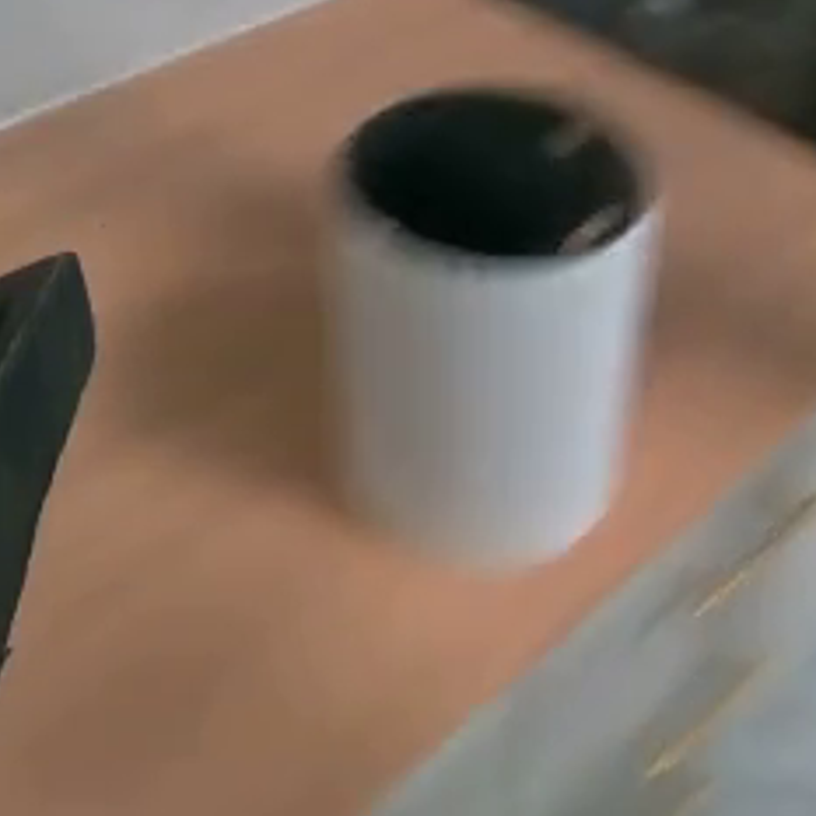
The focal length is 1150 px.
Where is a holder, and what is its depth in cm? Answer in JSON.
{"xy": [495, 362], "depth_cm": 49.2}
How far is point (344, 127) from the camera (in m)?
0.894
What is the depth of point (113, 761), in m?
0.506
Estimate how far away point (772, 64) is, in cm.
99.1
